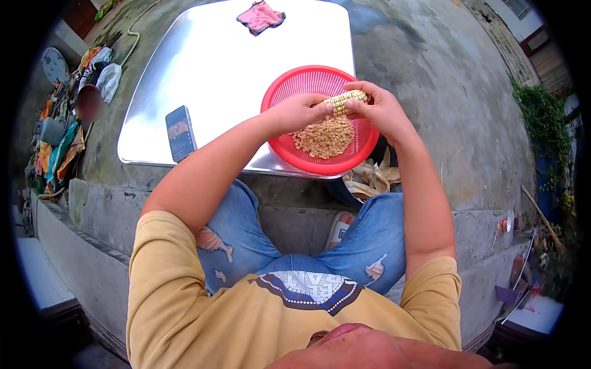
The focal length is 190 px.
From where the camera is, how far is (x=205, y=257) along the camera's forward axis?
12.45 inches

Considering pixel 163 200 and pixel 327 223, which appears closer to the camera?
pixel 163 200

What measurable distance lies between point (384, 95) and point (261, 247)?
0.39 meters

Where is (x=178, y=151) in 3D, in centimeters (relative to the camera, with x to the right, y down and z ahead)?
(-31.4, -7.8, 42.2)

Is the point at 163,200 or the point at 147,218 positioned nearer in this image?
the point at 147,218

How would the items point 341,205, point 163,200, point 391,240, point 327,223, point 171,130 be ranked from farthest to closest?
1. point 341,205
2. point 327,223
3. point 171,130
4. point 391,240
5. point 163,200

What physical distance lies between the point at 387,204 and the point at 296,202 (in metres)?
0.61

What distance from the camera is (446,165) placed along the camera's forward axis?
1.01m

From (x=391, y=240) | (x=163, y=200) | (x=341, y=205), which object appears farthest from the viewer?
(x=341, y=205)

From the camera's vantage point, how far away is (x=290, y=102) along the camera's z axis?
0.30 metres

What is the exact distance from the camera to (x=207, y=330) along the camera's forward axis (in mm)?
126

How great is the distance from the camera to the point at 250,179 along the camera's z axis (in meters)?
0.95

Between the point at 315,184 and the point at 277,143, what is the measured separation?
63.2 centimetres

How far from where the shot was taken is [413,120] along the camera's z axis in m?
1.04

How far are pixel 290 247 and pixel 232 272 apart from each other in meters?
0.42

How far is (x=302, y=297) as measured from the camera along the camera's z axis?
23.8cm

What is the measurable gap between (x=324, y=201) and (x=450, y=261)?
75.7cm

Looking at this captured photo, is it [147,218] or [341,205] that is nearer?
[147,218]

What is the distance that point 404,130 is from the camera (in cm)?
26.9

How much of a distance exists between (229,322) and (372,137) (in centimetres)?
41.0

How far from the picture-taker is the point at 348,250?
406 mm

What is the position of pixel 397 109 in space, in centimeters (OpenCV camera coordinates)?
(16.9, -12.2, 27.4)

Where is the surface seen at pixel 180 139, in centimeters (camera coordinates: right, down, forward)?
(-31.5, -11.1, 42.5)
